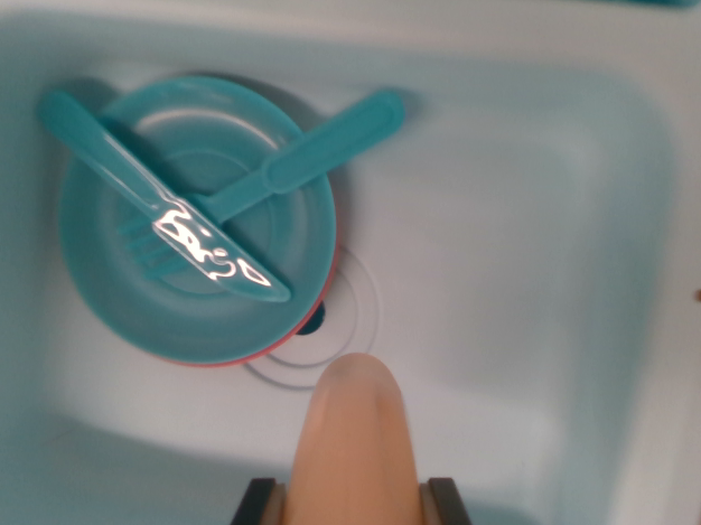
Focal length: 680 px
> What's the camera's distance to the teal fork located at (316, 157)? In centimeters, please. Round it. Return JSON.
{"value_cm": 23}
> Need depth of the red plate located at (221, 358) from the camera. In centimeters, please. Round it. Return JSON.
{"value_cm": 24}
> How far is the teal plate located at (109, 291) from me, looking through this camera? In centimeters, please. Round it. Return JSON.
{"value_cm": 24}
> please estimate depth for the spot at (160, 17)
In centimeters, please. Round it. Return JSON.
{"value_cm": 18}
